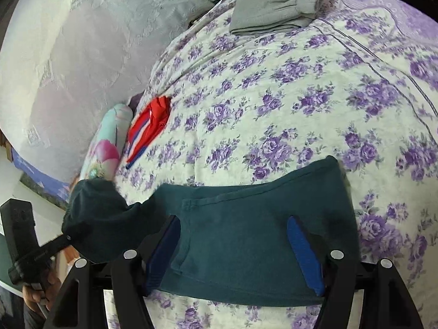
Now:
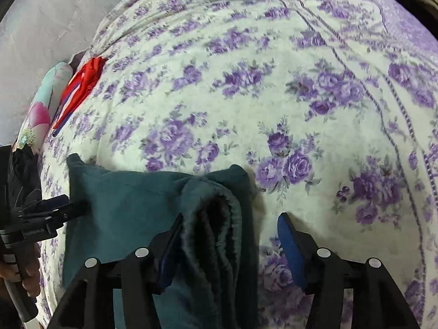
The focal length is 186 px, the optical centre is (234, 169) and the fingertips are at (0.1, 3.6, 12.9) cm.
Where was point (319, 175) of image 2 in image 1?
[382, 155]
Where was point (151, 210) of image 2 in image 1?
[275, 206]
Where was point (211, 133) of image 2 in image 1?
[304, 141]
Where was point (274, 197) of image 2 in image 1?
[357, 174]
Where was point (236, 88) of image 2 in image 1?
[312, 107]
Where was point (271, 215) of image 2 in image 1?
[357, 187]
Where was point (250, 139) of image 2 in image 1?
[333, 140]
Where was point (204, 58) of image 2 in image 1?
[277, 88]
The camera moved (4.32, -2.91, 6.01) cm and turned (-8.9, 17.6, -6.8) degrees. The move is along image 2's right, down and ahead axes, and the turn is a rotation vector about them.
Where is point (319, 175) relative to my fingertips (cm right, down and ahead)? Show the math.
Match in image 1: (382, 155)
Lens distortion: significant, but it mostly cancels in the depth
With the camera's turn undone = (382, 155) rotated by (8.9, -17.6, 6.8) degrees = (309, 142)
Shift in y = 142 - 175 = -33 px
Pixels from centre = 142 - 169 = -27 px
Depth = (focal length * move down - pixels from centre * move ahead) / shift = (186 * (-2.91) - (-27) * 6.01) / (-33) = (-541.26 - (-162.27)) / (-33) = -378.99 / (-33) = 11.5 cm
Right of the camera ≈ 5.7 cm
Down from the camera ≈ 0.4 cm
Offset = (right, down, depth) - fingertips = (5.7, 0.4, 11.5) - (0.1, 3.6, 12.9) = (5.6, -3.2, -1.4) cm
Would the fingertips close on that exact spot? no
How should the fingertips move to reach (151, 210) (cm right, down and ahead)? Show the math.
Match in image 1: (275, 206)
Lens distortion: too large to triangulate
Depth ≈ 12.1 cm
Right of the camera ≈ -5.9 cm
Down from the camera ≈ 2.9 cm
Offset = (right, down, depth) - fingertips = (-5.9, 2.9, 12.1) - (0.1, 3.6, 12.9) = (-6.0, -0.7, -0.8) cm
Would the fingertips close on that exact spot? no
